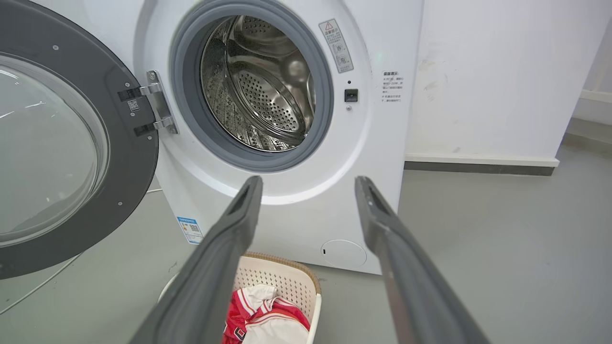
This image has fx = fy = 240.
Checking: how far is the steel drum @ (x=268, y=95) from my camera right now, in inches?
33.4 in
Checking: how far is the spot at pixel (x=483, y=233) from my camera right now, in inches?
28.6 in
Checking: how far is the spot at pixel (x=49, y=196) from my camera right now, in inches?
16.0 in
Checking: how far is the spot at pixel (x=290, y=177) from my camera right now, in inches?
21.2 in
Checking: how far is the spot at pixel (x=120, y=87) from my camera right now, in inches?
17.6 in
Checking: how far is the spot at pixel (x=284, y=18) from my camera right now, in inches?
14.9 in
